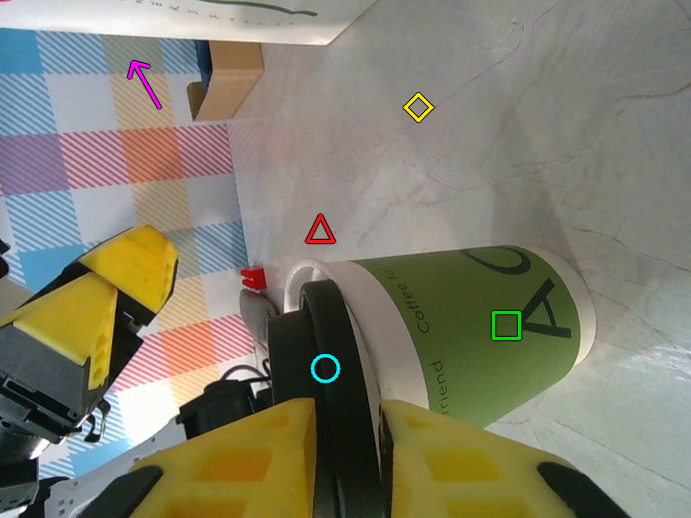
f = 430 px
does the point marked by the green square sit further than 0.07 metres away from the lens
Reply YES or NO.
YES
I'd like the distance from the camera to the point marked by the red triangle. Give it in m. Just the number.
0.422
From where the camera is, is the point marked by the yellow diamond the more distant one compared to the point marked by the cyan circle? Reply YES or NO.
YES
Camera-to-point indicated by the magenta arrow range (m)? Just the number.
0.691
